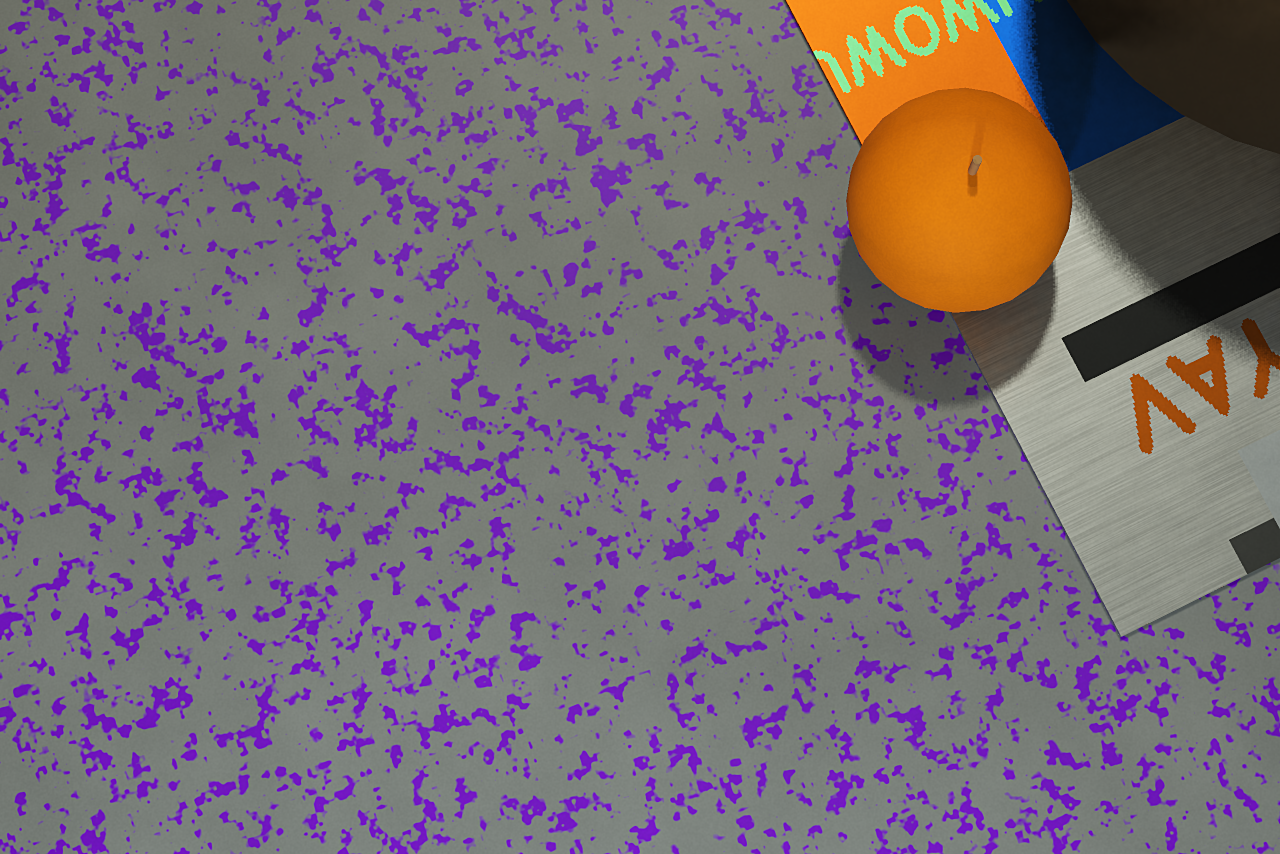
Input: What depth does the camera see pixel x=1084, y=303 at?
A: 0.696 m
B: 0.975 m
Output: A
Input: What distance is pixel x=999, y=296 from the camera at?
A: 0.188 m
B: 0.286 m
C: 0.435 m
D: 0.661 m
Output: D
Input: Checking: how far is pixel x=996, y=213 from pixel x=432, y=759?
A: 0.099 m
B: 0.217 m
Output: B
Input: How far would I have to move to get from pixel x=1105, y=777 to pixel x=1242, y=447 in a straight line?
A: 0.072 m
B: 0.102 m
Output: B
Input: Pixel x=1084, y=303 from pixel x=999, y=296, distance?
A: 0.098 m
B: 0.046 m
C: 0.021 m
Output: B
